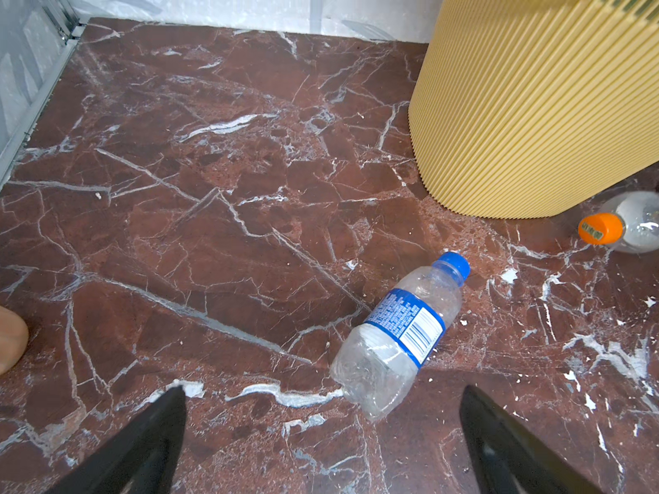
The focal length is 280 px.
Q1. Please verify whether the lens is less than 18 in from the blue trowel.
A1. not found

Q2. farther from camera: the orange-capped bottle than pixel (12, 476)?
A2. yes

